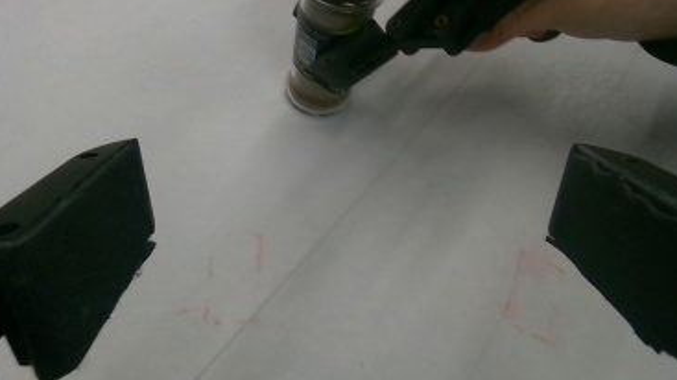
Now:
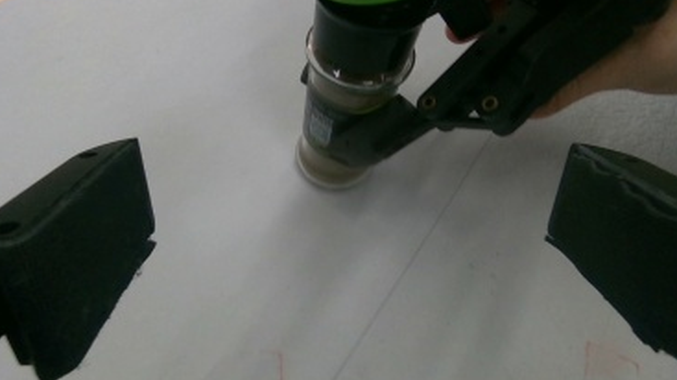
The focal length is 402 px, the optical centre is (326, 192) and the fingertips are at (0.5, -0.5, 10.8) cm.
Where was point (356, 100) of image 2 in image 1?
[338, 22]
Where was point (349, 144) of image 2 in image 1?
[329, 62]
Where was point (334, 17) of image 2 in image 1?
out of view
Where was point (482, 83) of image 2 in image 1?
[436, 6]
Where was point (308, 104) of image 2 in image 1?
[298, 29]
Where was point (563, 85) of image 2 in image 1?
[504, 16]
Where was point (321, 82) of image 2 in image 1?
[310, 5]
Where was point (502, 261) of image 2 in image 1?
[458, 183]
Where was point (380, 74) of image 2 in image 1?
out of view
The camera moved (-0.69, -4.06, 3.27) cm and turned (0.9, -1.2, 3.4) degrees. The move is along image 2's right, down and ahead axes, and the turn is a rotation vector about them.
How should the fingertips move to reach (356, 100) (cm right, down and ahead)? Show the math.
In image 1: (338, 22)
Lens distortion: small
Corrected for the turn = (338, 22) rotated by (-0.9, 1.2, -3.4) degrees = (336, 29)
Shift in y = 29 − 100 = -71 px
Pixels from centre = 29 − 192 = -163 px
Depth = (focal length × move down − pixels from centre × move ahead) / shift = (402 × (-4.06) − (-163) × 3.27) / (-71) = (-1632.12 − (-533.01)) / (-71) = -1099.11 / (-71) = 15.5 cm
Right of the camera = (x − centre x) × depth / focal length = (356 − 326) × 15.5 / 402 = 1.2 cm
Down from the camera = (y − centre y) × depth / focal length = (100 − 192) × 15.5 / 402 = -3.5 cm
Offset = (right, down, depth) − fingertips = (1.2, -3.5, 15.5) − (0.5, -0.5, 10.8) = (0.7, -3.0, 4.7) cm
Between the fingers? no
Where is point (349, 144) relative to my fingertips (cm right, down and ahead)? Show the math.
In image 1: (329, 62)
Lens distortion: small
Corrected for the turn = (329, 62) rotated by (-0.9, 1.2, -3.4) degrees = (330, 69)
Shift in y = 69 − 144 = -75 px
Pixels from centre = 69 − 192 = -123 px
Depth = (focal length × move down − pixels from centre × move ahead) / shift = (402 × (-4.06) − (-123) × 3.27) / (-75) = (-1632.12 − (-402.21)) / (-75) = -1229.91 / (-75) = 16.4 cm
Right of the camera = (x − centre x) × depth / focal length = (349 − 326) × 16.4 / 402 = 0.9 cm
Down from the camera = (y − centre y) × depth / focal length = (144 − 192) × 16.4 / 402 = -2.0 cm
Offset = (right, down, depth) − fingertips = (0.9, -2.0, 16.4) − (0.5, -0.5, 10.8) = (0.4, -1.5, 5.6) cm
Between the fingers? no
